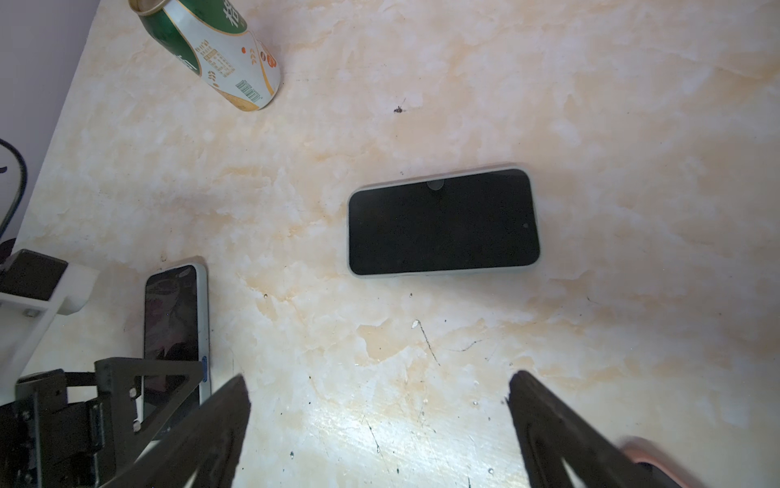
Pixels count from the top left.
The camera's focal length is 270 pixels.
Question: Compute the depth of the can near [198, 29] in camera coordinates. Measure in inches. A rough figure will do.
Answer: Approx. 8 in.

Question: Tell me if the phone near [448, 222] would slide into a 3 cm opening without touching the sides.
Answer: No.

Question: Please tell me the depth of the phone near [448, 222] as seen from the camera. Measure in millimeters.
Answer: Approx. 218 mm.

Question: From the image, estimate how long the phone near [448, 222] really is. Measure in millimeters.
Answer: Approx. 147 mm.

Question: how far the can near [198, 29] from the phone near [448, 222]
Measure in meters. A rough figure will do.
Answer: Approx. 0.24 m.

